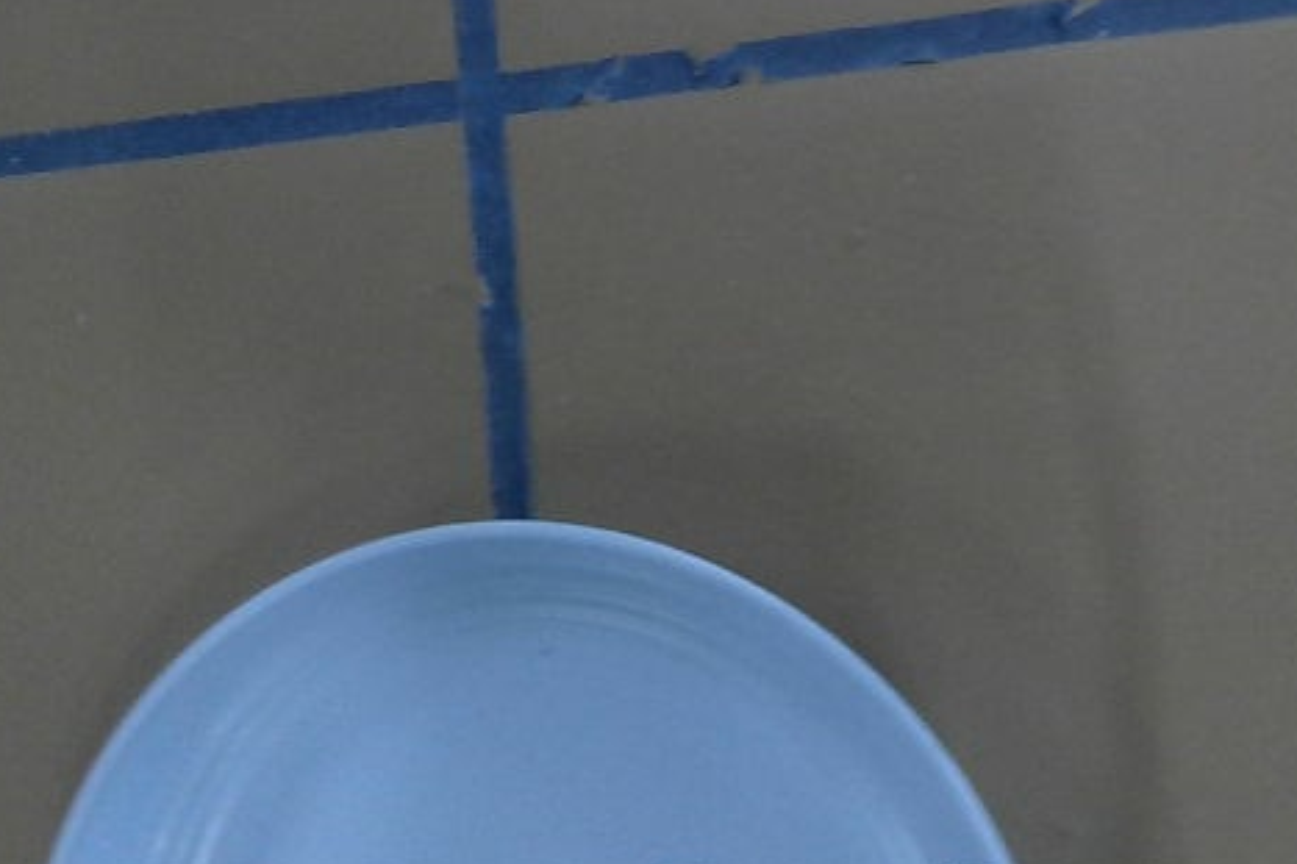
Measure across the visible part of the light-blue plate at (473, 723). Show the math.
True size ≈ 16.0 cm
Opposite edges: (123, 723), (920, 723)
Size in the image = 920 - 123 = 797 px
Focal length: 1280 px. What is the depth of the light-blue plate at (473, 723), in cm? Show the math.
Distance = focal length · true size / size in the image = 1280 · 16.0 / 797 = 25.7 cm
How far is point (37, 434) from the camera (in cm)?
29.5
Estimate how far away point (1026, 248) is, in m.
0.271
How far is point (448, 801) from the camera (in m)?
0.273
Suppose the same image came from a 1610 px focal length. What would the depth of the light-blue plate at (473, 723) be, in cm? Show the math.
Distance = focal length · true size / size in the image = 1610 · 16.0 / 797 = 32.3 cm
